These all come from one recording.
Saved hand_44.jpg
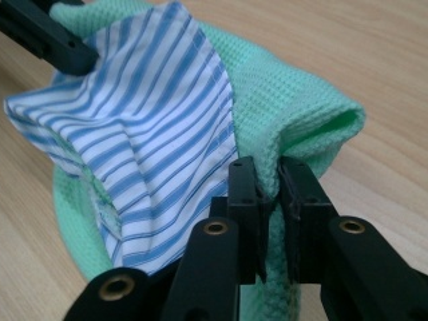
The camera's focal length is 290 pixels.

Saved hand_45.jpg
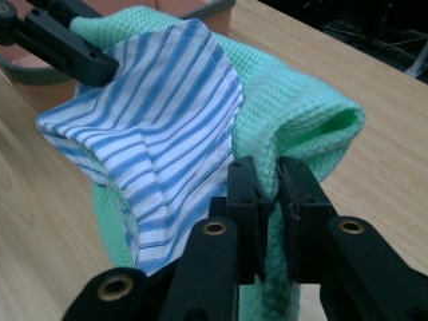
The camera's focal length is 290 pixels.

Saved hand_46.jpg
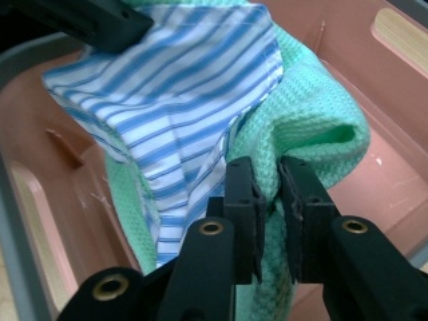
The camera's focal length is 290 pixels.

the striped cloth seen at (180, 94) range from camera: 13.0cm.
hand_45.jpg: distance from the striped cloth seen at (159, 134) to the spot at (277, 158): 6.6cm.
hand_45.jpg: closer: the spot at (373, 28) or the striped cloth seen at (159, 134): The striped cloth seen at (159, 134).
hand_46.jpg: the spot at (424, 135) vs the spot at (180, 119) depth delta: 10.3cm.
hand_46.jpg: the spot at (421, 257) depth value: 10.2cm.
